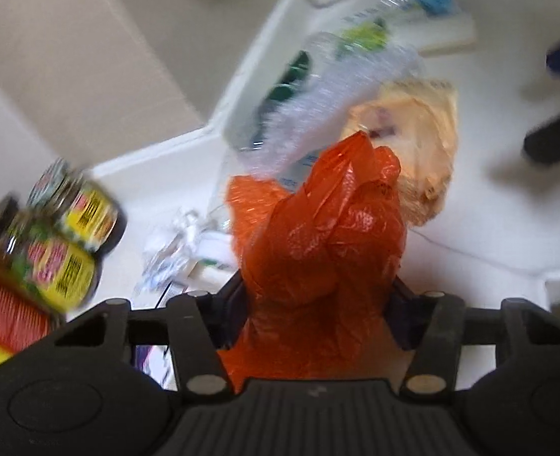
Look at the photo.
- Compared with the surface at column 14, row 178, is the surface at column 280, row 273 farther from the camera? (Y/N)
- N
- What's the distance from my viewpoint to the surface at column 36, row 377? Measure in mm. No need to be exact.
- approx. 59 millimeters
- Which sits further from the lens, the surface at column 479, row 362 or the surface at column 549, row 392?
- the surface at column 479, row 362
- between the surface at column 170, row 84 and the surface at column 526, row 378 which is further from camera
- the surface at column 170, row 84
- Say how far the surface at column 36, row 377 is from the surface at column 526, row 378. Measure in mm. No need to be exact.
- approx. 94 millimeters
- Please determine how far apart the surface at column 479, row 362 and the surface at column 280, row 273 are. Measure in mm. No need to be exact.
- approx. 105 millimeters
